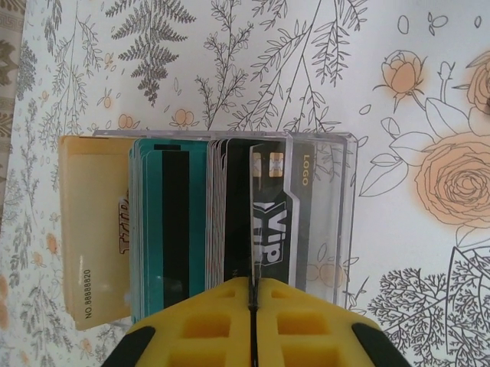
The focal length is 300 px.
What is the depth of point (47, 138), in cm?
28.9
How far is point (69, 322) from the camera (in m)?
0.297
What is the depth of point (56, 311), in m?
0.308
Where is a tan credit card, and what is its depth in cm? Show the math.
Position in the image: (94, 177)
Edge pixels: (93, 327), (95, 138)
Span in pixels = √((95 - 93)² + (327 - 138)²) = 189 px
Physical span ≈ 9.3 cm
Distance = focal length · physical span / span in pixels = 300 · 9.3 / 189 = 14.8 cm
